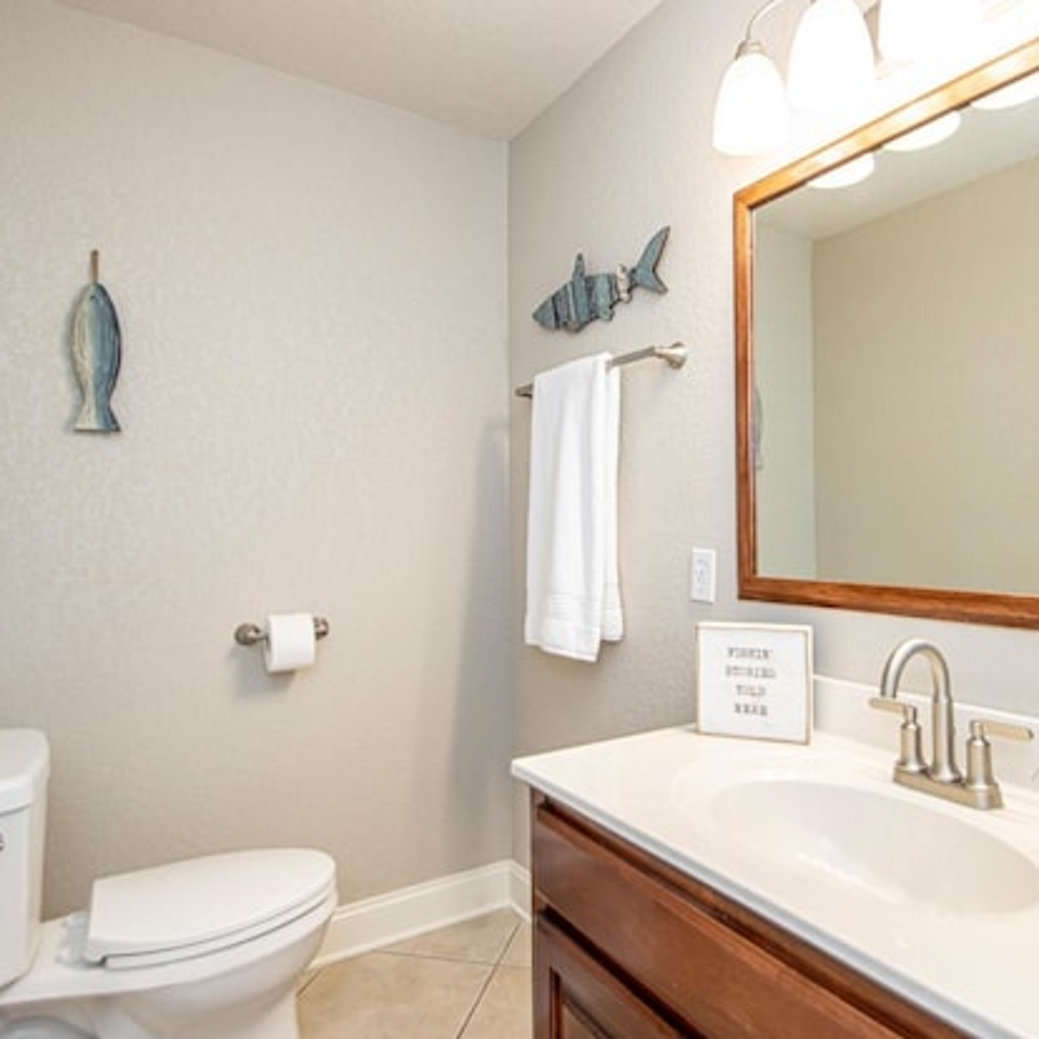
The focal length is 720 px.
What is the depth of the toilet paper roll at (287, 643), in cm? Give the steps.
Endpoints: (290, 613), (290, 672)
Actual size ≈ 15.0 cm
Apparent size = 672 - 613 = 59 px
Depth = focal length * actual size / apparent size = 720 * 15.0 / 59 = 183.1 cm
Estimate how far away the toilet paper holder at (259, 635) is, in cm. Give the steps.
Endpoints: (233, 636), (331, 627)
Actual size ≈ 24.9 cm
Apparent size = sqrt((331 - 233)^2 + (636 - 627)^2) = 98 px
Depth = focal length * actual size / apparent size = 720 * 24.9 / 98 = 182.9 cm
